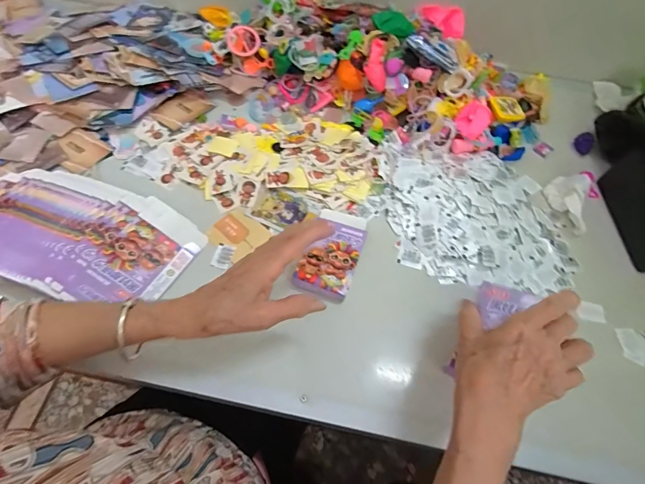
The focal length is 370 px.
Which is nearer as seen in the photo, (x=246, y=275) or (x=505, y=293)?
(x=246, y=275)

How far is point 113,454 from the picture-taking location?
28.1cm

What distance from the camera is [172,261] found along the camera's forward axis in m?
0.441

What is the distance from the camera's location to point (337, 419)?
1.227 ft

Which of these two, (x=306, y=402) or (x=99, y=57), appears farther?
(x=99, y=57)

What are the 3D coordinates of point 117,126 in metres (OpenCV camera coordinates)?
(-0.301, -0.170, 0.539)

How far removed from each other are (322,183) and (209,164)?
0.163 meters

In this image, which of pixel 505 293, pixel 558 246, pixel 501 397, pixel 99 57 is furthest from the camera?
pixel 99 57

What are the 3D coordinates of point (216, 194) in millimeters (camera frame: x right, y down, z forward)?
(-144, -65, 496)

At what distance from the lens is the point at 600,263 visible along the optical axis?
470 millimetres

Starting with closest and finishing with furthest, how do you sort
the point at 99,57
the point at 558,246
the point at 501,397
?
the point at 501,397 → the point at 558,246 → the point at 99,57

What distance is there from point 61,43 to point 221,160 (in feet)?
1.198

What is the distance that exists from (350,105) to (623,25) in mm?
488

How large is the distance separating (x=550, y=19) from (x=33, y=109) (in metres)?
0.850

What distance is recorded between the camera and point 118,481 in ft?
0.864

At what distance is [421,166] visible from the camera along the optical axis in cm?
51.2

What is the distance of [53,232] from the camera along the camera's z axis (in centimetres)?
41.5

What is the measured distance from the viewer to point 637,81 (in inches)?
25.57

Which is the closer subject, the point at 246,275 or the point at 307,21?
the point at 246,275

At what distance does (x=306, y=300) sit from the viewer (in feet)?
1.110

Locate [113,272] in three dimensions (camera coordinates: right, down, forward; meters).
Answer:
(-0.236, 0.035, 0.414)

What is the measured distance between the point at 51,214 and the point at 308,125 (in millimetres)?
351

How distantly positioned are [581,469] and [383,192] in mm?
367
